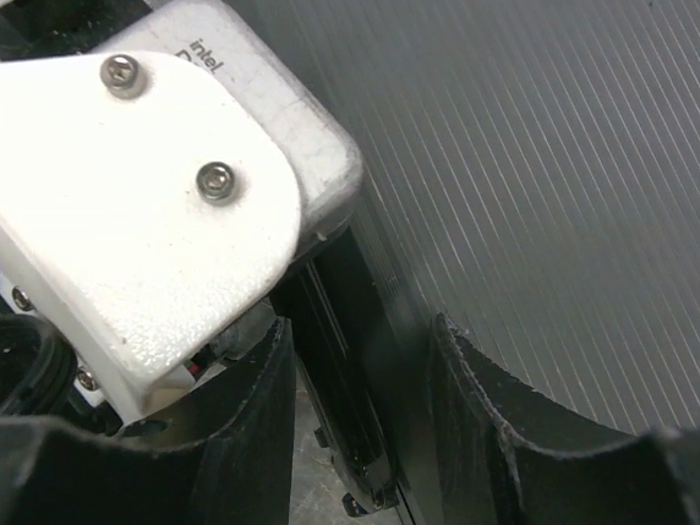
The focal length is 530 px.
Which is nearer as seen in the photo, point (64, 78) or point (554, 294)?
point (64, 78)

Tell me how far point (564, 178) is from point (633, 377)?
2.57 inches

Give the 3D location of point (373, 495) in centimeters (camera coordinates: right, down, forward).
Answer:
(0.7, 7.0, 15.8)

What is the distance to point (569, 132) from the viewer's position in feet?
0.55

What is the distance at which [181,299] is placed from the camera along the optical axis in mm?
80

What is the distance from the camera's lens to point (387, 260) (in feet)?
0.50

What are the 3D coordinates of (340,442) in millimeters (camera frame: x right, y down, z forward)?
(-3, 54, 158)

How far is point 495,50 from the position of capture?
0.17m

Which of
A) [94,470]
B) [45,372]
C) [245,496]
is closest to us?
[94,470]

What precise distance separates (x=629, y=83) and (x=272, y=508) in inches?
6.74

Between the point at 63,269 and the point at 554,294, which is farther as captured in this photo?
the point at 554,294

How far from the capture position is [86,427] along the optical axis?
0.11 meters

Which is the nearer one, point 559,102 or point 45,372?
point 45,372

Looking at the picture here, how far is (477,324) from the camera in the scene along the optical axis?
0.497 feet

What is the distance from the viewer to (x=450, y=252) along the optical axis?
0.15 meters

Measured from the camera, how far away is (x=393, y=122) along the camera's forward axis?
0.16 meters

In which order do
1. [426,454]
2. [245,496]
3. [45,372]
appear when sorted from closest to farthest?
[245,496], [45,372], [426,454]

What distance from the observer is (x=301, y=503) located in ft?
0.77

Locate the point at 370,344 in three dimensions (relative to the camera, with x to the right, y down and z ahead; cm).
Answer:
(0.6, 2.4, 15.4)

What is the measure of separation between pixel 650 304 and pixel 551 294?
0.114 ft

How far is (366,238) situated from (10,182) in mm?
93

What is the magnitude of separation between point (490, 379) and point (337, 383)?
0.229 ft
